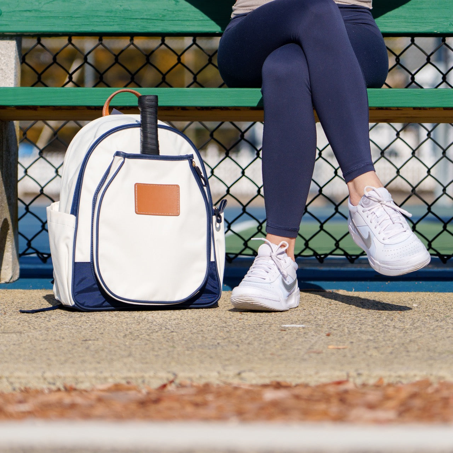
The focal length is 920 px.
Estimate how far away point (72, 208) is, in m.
1.80
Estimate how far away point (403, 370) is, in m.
1.36
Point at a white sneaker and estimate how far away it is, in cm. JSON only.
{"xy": [385, 234], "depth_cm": 171.3}
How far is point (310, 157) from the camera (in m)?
1.79
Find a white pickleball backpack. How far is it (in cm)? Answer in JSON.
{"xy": [136, 218], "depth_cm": 179.9}
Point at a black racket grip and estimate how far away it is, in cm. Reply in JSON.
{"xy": [148, 124], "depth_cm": 182.7}
